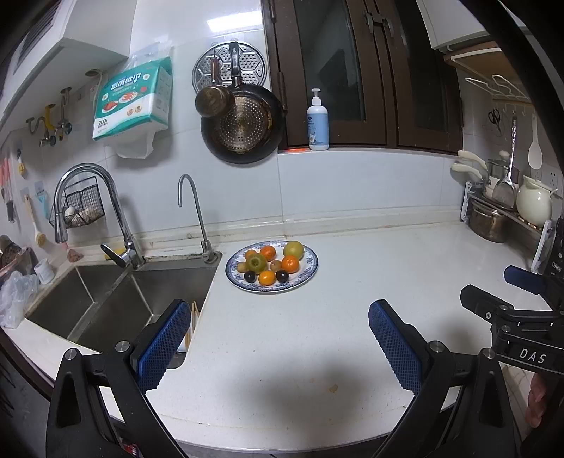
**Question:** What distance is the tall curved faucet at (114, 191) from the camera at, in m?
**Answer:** Around 0.490 metres.

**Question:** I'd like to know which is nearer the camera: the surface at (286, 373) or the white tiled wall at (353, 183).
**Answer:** The surface at (286, 373).

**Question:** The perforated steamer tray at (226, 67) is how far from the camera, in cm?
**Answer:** Around 43.4 centimetres.

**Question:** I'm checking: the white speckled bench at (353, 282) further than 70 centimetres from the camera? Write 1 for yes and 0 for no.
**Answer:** 0

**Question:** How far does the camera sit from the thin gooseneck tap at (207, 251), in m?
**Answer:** Around 0.565 metres.

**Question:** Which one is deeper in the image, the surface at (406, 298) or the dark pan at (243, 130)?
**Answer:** The dark pan at (243, 130).

